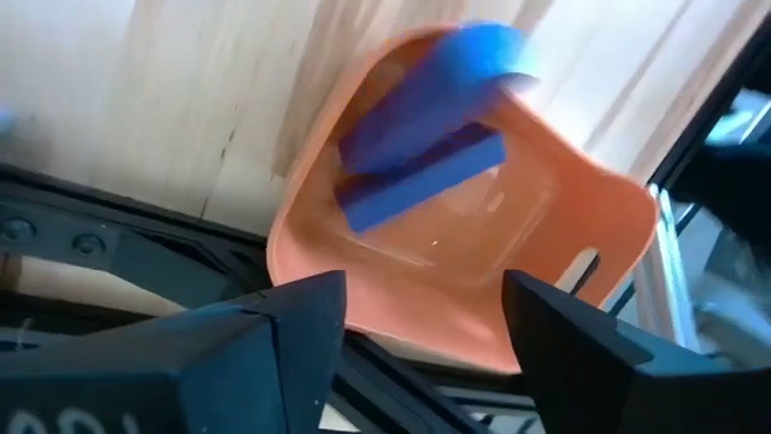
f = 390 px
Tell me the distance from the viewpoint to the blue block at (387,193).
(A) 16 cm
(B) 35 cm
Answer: A
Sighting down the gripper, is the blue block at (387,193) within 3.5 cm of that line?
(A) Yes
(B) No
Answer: A
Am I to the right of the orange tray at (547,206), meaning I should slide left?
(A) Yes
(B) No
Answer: B
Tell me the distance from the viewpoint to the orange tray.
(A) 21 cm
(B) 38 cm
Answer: A
